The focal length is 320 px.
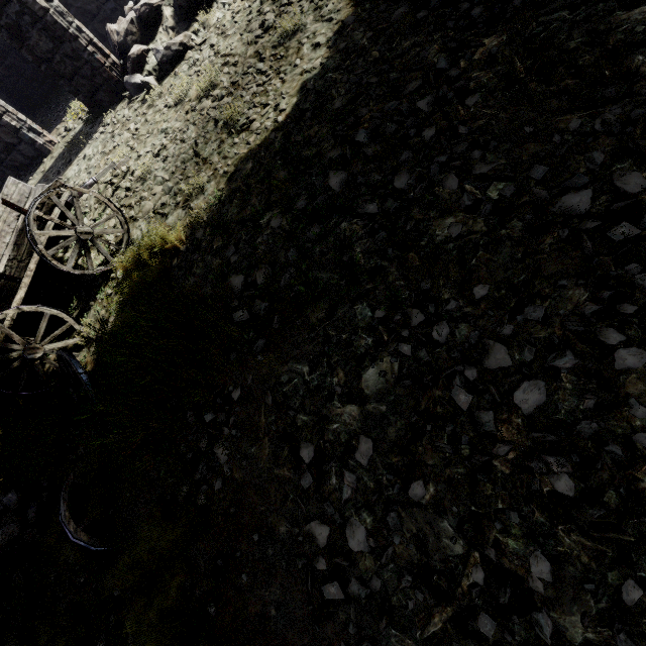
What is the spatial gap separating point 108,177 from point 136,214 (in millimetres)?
1838

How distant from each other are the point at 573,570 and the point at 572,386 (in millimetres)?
978

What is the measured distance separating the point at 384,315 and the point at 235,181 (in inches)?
117

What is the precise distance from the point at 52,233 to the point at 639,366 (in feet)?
20.1

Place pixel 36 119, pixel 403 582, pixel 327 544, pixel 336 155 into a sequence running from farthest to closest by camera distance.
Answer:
1. pixel 36 119
2. pixel 336 155
3. pixel 327 544
4. pixel 403 582

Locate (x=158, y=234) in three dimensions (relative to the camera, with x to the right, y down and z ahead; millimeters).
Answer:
(-2232, -1202, 4395)

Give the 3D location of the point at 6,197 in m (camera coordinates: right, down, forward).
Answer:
(-5.09, -2.02, 5.20)

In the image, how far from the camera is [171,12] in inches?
264

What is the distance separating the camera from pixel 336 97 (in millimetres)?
3965

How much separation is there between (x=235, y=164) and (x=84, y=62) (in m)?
5.60

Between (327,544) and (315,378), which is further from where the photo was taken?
(315,378)

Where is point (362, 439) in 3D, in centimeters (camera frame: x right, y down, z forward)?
(30, 87, 242)

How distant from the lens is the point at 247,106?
15.9 ft

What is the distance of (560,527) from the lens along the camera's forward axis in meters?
1.78

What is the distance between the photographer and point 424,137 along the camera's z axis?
10.2 ft

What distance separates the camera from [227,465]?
9.54 feet

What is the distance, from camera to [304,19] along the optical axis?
196 inches

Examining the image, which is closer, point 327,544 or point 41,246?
point 327,544

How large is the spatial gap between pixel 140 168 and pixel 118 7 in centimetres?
682

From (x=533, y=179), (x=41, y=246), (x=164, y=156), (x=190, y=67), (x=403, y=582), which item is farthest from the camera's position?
(x=190, y=67)

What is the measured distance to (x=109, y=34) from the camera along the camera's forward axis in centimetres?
766

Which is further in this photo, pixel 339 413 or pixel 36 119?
pixel 36 119

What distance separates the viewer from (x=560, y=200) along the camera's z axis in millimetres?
2324
